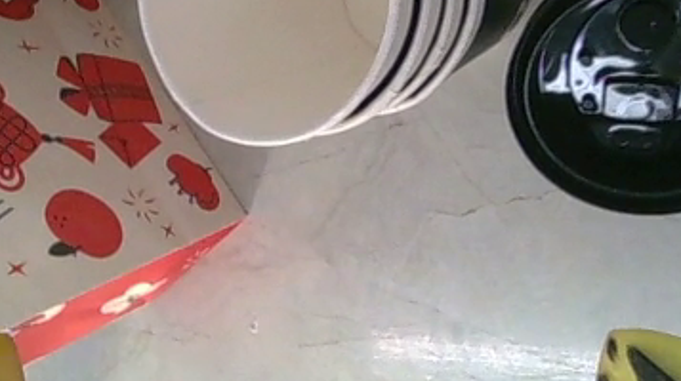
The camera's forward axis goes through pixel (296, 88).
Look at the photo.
Prompt: Work out the vector from the gripper's fingertips to the black lid, giving x, y, z in metres along the camera axes x right, y down, z forward.
Response: (0.125, -0.036, 0.173)

